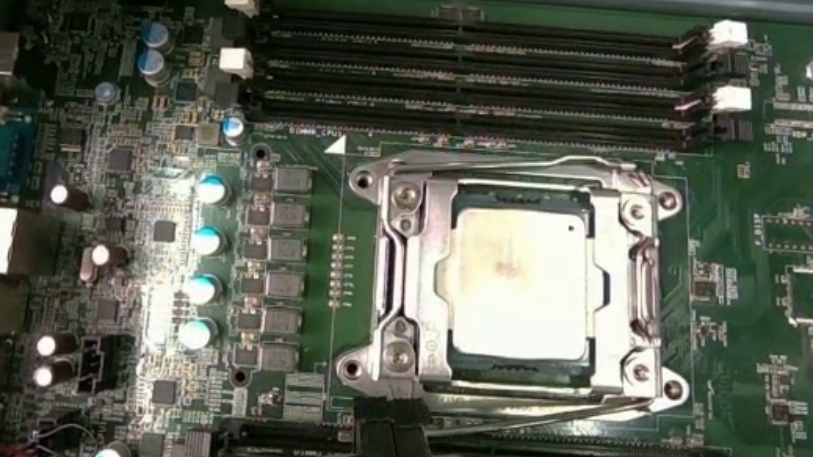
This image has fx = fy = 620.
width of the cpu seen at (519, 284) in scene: 4.3 cm
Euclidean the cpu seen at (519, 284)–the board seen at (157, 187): 11.1 cm
